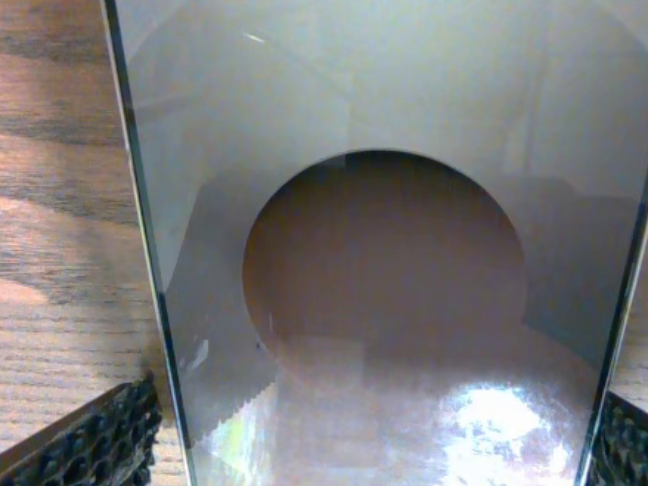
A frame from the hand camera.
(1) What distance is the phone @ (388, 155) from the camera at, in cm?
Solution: 7.1cm, roughly.
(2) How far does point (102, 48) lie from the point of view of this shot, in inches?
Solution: About 3.1in from the camera.
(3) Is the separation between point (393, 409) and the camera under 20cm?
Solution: Yes
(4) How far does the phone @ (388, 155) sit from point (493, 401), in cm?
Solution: My estimate is 4.8cm.
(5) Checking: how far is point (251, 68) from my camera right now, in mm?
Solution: Looks like 69mm.
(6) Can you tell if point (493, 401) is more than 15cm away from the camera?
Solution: No
